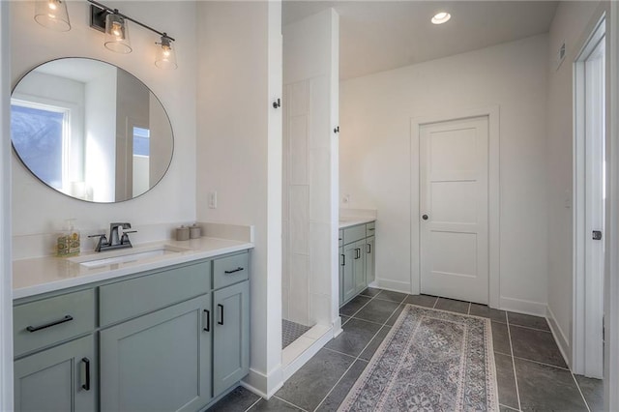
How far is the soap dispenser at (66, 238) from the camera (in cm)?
144.4
